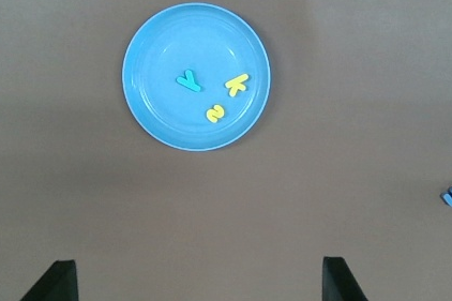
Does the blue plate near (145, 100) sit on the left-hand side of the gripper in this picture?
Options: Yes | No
Yes
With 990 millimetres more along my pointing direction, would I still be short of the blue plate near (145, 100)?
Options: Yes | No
No
